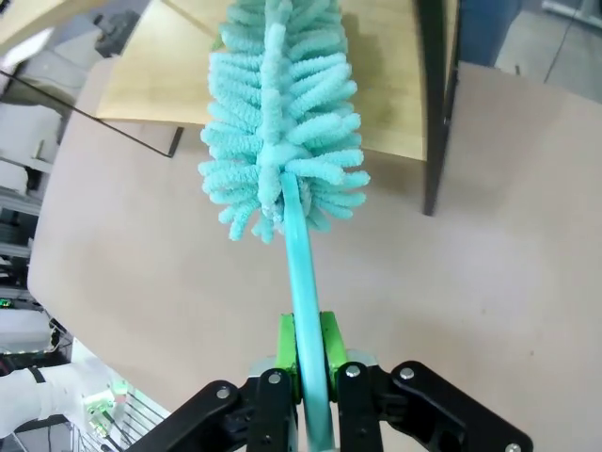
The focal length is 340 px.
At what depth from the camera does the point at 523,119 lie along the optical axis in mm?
311

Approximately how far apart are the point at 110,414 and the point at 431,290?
66.7 centimetres

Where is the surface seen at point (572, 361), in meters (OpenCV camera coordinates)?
(0.282, 0.126, 0.248)

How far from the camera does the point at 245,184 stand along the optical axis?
15.5 cm

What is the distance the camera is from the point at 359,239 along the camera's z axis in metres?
0.389

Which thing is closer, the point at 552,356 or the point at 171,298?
the point at 552,356

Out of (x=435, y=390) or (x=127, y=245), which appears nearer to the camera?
(x=435, y=390)

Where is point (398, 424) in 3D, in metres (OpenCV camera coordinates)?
(0.034, 0.061, 0.097)

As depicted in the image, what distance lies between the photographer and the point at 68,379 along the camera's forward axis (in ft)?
1.796

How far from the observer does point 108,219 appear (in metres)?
0.538

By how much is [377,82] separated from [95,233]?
0.551m

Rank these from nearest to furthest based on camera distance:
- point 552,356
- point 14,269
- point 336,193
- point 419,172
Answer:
point 336,193, point 552,356, point 419,172, point 14,269

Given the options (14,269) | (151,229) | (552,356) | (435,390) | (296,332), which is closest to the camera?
(435,390)

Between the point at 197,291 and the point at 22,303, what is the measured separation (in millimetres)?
1753

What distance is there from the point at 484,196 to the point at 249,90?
0.933 feet

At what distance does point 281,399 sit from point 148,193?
480 mm

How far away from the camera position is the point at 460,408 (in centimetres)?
7.9

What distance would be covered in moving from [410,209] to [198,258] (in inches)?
10.81

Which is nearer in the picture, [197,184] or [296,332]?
[296,332]

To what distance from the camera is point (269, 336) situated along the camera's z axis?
1.268ft

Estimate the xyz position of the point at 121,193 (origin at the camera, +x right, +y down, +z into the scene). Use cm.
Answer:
(-29.3, -7.3, 52.7)

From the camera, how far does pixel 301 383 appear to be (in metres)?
0.112

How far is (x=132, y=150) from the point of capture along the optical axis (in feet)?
1.744
